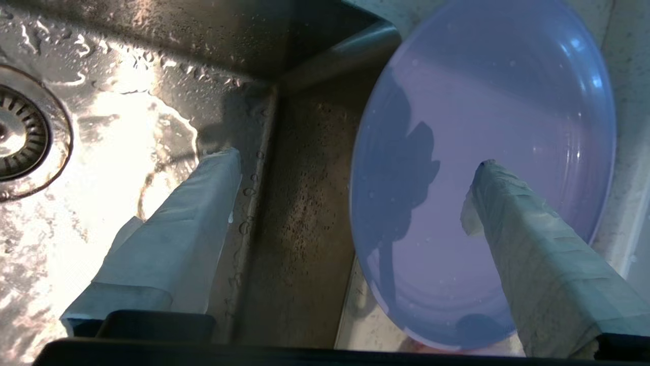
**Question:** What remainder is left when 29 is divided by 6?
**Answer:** Dividing 29 by 6 leaves a remainder of 5.

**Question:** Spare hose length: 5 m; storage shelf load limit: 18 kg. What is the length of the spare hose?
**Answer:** 5 m

**Question:** The lavender plate at x=467, y=129: less than 420 mm from camera?
**Answer:** yes

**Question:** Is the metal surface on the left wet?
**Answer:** Yes, it is wet.

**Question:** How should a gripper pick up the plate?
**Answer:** Grip it gently but firmly by the rim and keep it level while lifting.

**Question:** depth from camera for pixel x=89, y=163
(Unit: mm)
**Answer:** I'd say 322 mm.

**Question:** Measure the straight-line distance from pixel x=606, y=29 to the lavender plate at x=467, y=129. (Unit: mm)
**Answer:** Roughly 157 mm.

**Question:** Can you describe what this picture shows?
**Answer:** Two wrapped gripper fingers reach over a wet metal sink with a drain and a shiny purple plate beside it.

**Question:** Say the depth of pixel x=606, y=29. (Unit: mm)
**Answer:** Roughly 238 mm.

